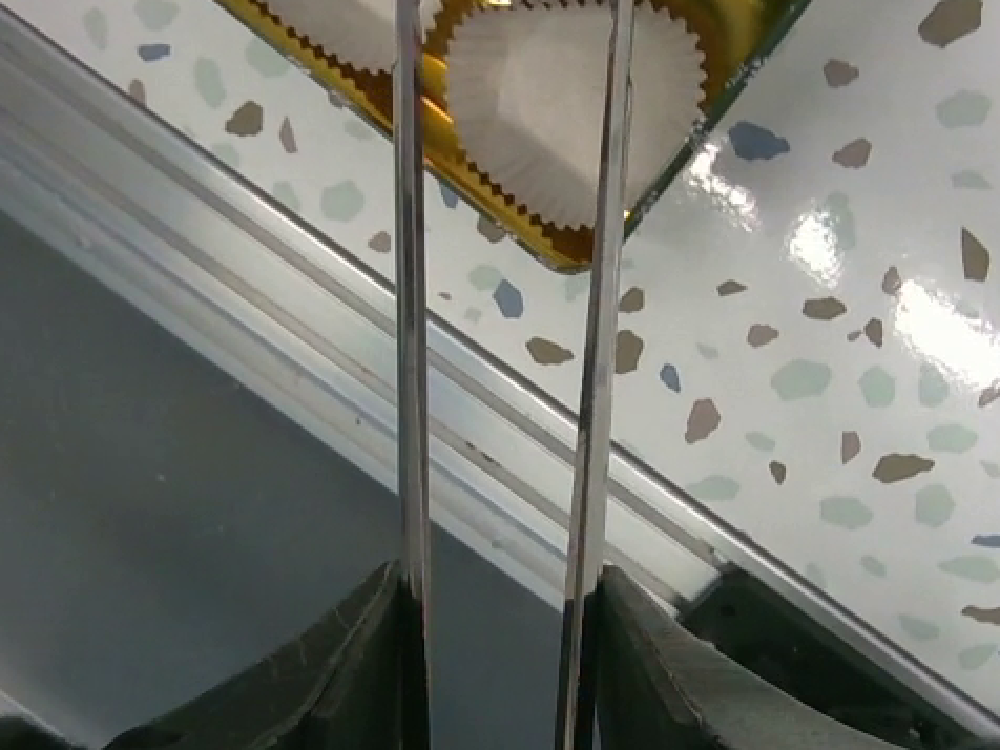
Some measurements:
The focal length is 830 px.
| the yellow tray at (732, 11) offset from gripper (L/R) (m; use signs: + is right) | 0.063 |
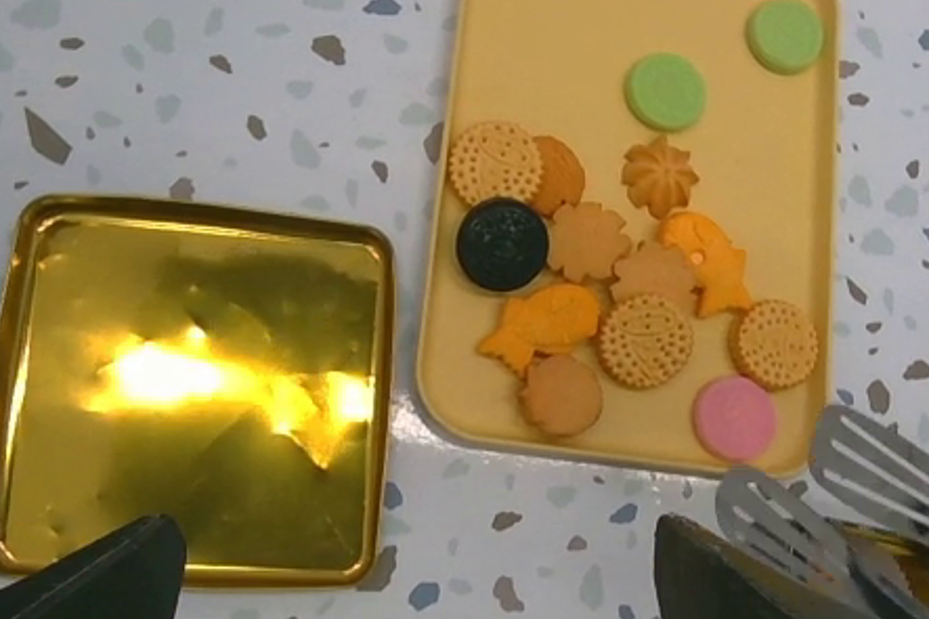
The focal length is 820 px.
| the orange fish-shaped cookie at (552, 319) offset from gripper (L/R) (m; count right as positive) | 0.055 |
